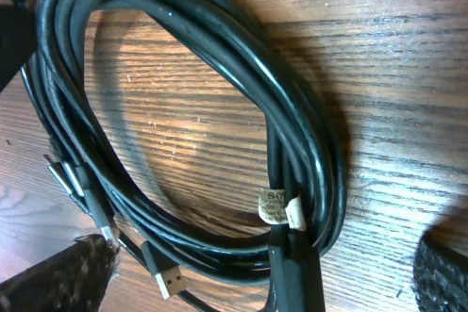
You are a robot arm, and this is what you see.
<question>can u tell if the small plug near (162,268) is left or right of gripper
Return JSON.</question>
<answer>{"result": "left"}</answer>
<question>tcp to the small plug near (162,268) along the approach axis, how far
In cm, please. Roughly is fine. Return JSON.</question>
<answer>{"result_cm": 4}</answer>
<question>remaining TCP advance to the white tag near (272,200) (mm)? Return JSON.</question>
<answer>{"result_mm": 10}</answer>
